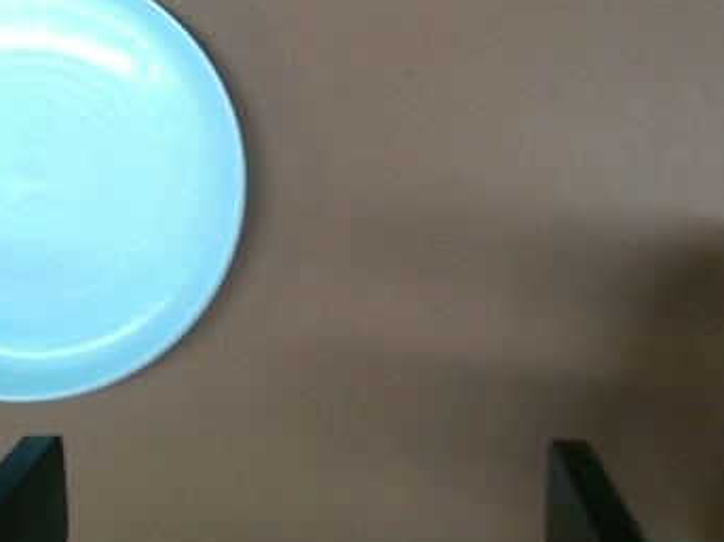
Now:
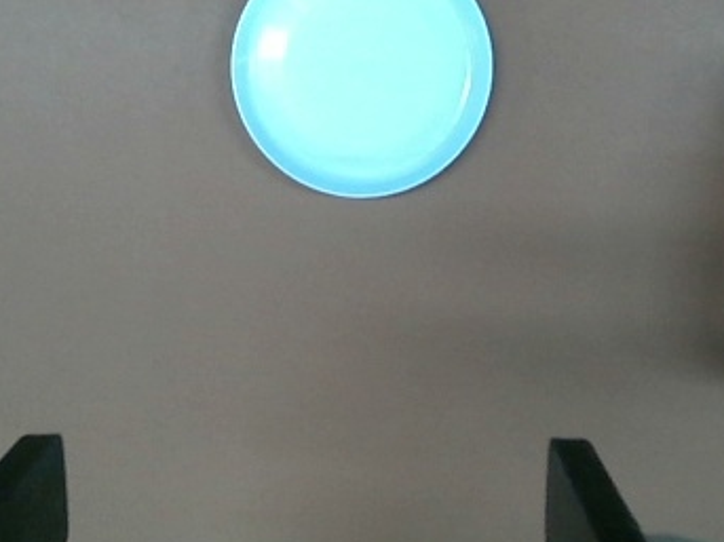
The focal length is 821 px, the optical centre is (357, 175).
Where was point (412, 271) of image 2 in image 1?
[90, 513]
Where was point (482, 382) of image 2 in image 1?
out of view
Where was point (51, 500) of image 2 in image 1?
on the gripper
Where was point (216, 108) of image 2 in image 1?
out of view
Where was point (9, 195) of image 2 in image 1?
out of view
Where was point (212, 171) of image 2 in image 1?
out of view
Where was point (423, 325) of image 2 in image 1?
out of view
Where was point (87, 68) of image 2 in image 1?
out of view
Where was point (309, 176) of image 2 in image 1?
out of view
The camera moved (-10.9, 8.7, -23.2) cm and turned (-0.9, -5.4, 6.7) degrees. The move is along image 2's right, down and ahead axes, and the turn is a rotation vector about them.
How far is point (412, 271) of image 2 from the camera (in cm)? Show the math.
Match in image 1: (90, 513)
Lens distortion: small
Corrected for the turn = (90, 513) rotated by (0.9, 5.4, -6.7) degrees = (213, 514)
Parallax in y = 514 - 271 = 243 px
Pixels from centre = 514 - 175 = 339 px
Depth = (focal length · move down - pixels from centre · move ahead) / parallax = (821 · 8.7 - 339 · (-23.2)) / 243 = (7142.7 - (-7864.8)) / 243 = 15007.5 / 243 = 61.8 cm
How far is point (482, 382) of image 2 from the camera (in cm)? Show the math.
Match in image 1: out of view, so can't triangulate
Depth ≈ 61.8 cm
